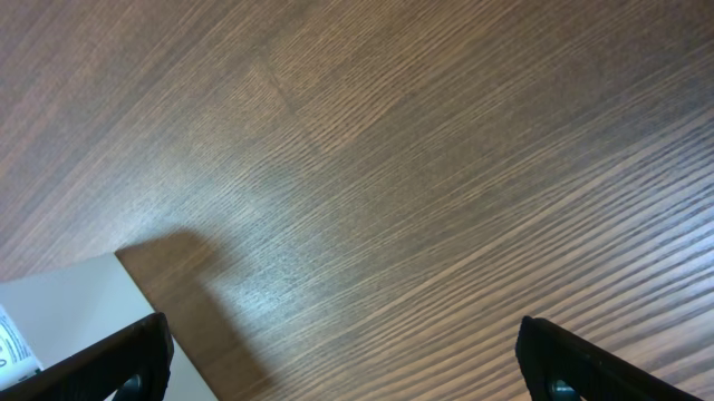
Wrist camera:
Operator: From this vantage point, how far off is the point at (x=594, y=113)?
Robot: roughly 23.2 centimeters
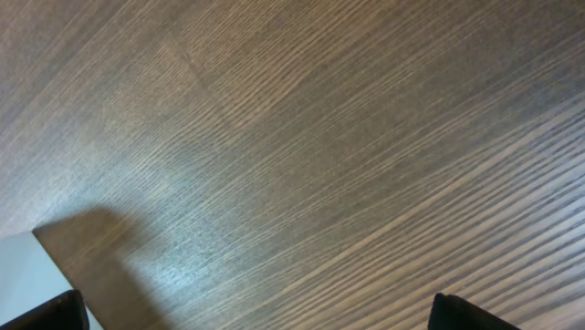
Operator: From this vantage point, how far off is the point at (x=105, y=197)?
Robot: roughly 31.2 centimeters
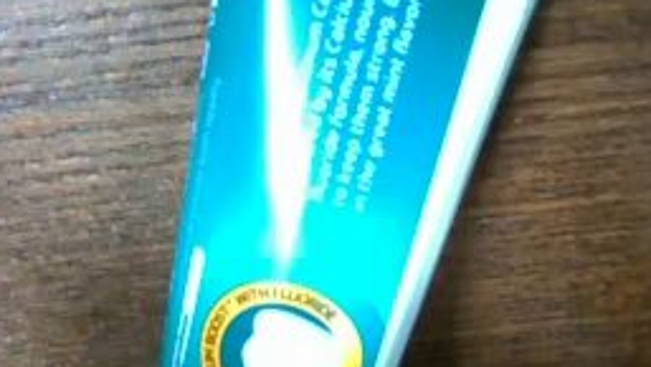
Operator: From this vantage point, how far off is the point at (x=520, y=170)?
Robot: roughly 8.5 centimeters
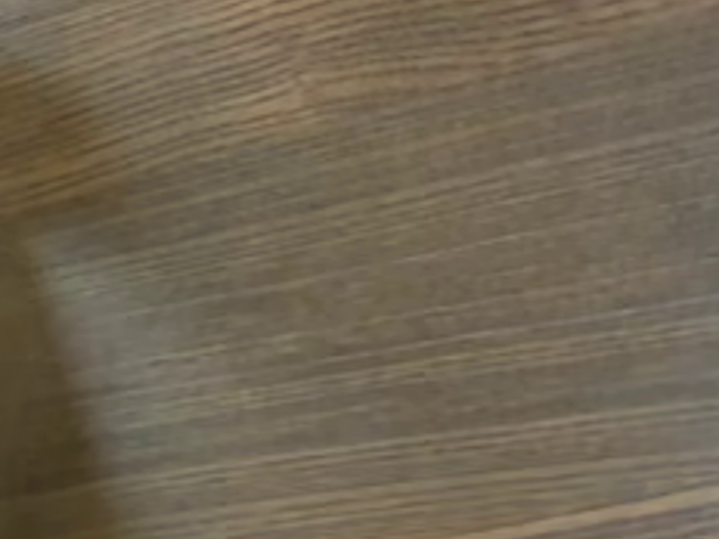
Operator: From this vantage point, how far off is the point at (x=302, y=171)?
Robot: roughly 27.8 centimeters
